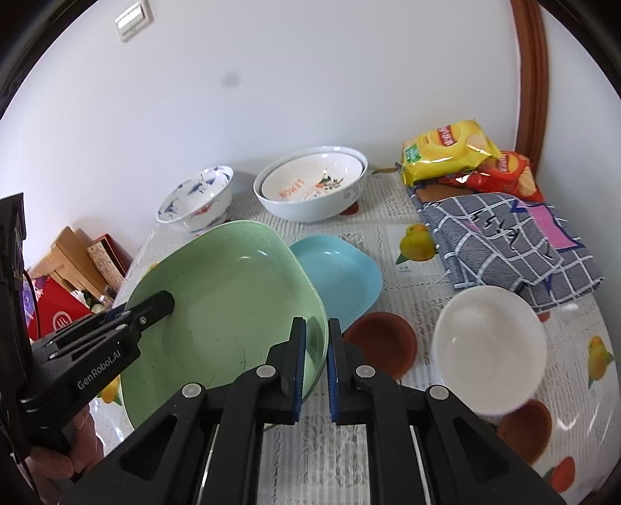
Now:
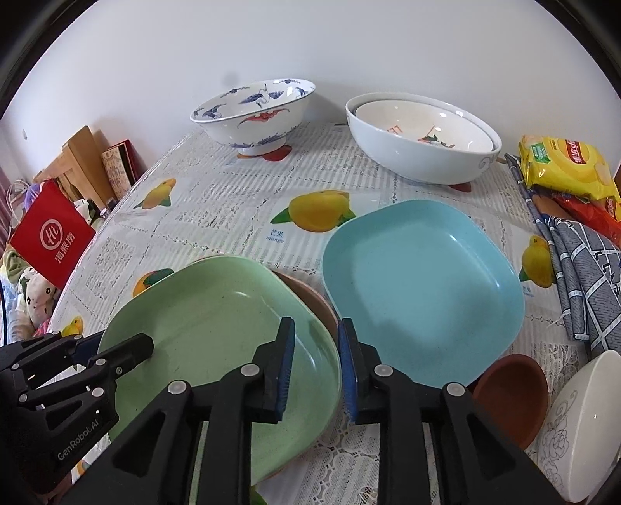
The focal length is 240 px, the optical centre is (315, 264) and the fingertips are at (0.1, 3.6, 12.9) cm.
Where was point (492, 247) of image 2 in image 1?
[354, 249]
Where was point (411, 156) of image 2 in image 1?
[300, 210]
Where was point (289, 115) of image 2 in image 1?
[220, 203]
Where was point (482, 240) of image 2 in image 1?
[347, 247]
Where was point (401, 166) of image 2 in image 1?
[298, 217]
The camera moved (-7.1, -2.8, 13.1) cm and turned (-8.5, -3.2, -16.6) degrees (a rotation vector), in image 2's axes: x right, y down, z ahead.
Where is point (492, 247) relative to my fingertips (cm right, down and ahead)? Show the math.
Match in image 1: (354, 249)
Lens distortion: too large to triangulate
Estimated depth ~ 15.7 cm
Right of the camera ~ 14.5 cm
Down from the camera ~ -1.4 cm
From the fingertips = (right, down, depth) - fingertips = (14.5, -1.4, 15.7) - (0.1, 3.6, 12.9) = (14.4, -5.0, 2.8) cm
Between the fingers? no
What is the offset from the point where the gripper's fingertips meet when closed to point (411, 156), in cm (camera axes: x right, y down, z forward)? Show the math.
Match in image 1: (300, 210)
Lens distortion: too large to triangulate
Estimated depth ~ 19.5 cm
Right of the camera ~ 9.0 cm
Down from the camera ~ -10.2 cm
From the fingertips = (right, down, depth) - fingertips = (9.0, -10.2, 19.5) - (0.1, 3.6, 12.9) = (8.9, -13.8, 6.6) cm
Between the fingers? no
